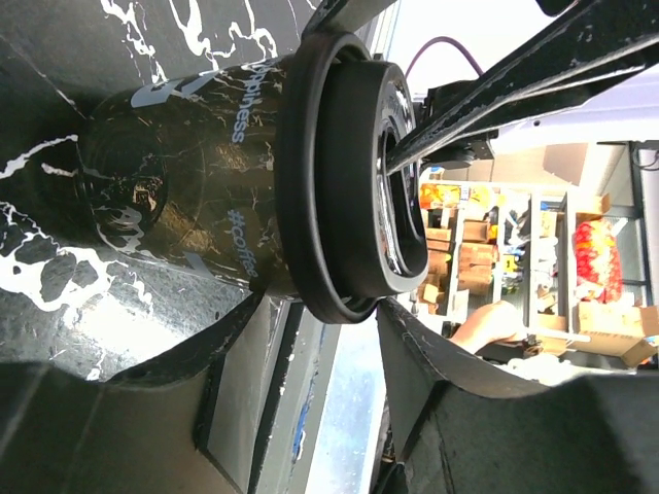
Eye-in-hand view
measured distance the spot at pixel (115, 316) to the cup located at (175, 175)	80 mm
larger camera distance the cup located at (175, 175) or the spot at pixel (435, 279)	the spot at pixel (435, 279)
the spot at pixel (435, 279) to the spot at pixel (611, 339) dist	1521 mm
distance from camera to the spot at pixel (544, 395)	42 mm
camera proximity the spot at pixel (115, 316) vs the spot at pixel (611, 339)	the spot at pixel (115, 316)
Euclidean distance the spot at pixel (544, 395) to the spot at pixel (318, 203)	69 mm
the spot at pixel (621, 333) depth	3264 mm
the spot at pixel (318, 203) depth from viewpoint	101 mm
